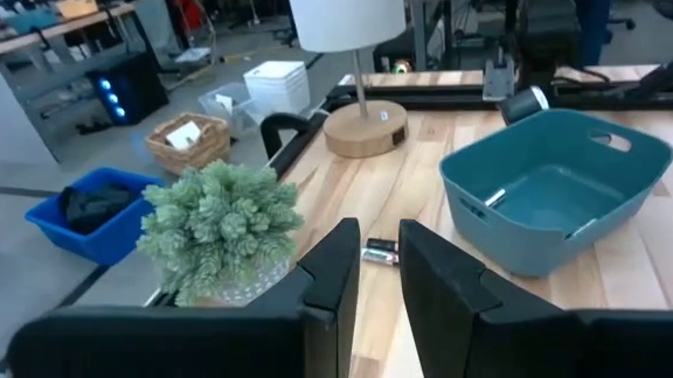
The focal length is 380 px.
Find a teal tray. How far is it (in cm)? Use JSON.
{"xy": [548, 183], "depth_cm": 45.8}
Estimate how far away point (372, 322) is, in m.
0.35
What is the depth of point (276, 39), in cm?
467.1
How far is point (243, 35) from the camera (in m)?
5.06
